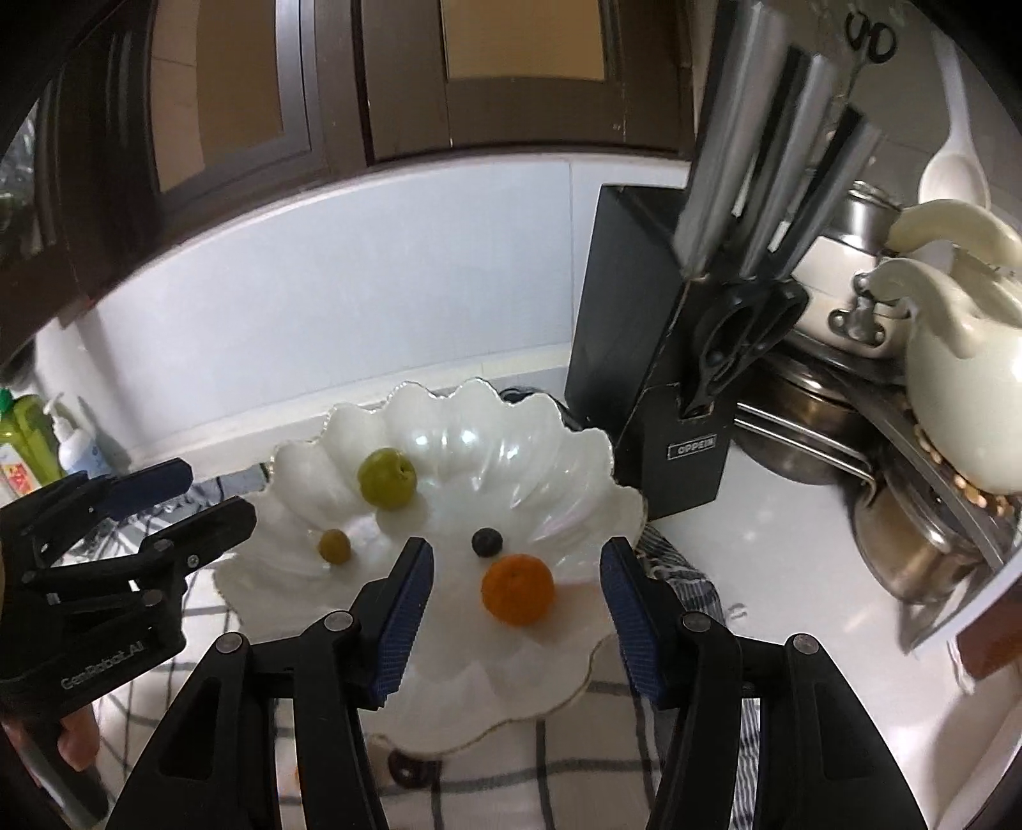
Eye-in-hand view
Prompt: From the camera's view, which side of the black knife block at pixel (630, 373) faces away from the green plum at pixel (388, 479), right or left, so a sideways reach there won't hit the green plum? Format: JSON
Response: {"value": "right"}

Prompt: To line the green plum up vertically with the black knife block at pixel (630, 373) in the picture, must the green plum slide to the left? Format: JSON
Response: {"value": "no"}

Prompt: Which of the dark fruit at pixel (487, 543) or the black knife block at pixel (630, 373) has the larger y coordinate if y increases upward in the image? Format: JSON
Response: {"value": "the black knife block"}

